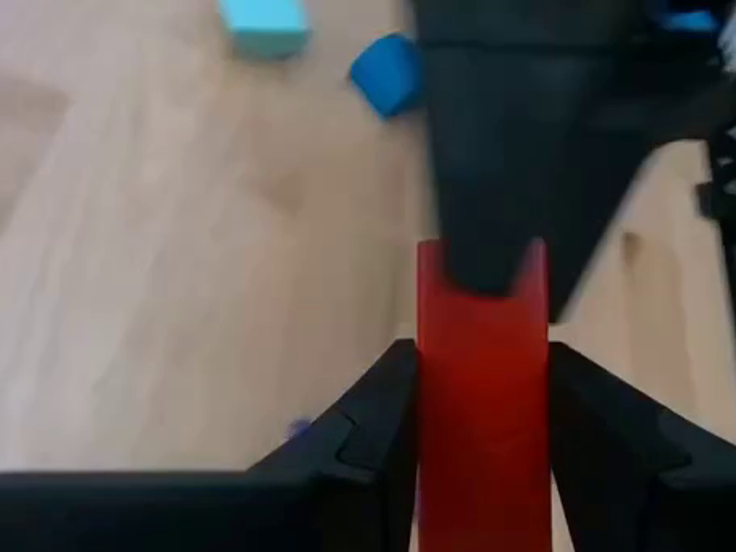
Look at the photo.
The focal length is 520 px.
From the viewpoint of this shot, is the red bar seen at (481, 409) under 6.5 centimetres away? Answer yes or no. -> No.
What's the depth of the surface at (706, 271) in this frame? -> 31.3 centimetres.
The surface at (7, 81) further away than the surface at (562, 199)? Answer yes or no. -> Yes.
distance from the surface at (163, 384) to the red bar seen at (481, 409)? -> 13.5 centimetres.
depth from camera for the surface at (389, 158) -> 25.7 centimetres.
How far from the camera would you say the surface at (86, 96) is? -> 21.7 centimetres.
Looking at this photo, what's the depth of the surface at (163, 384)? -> 18.9 centimetres.
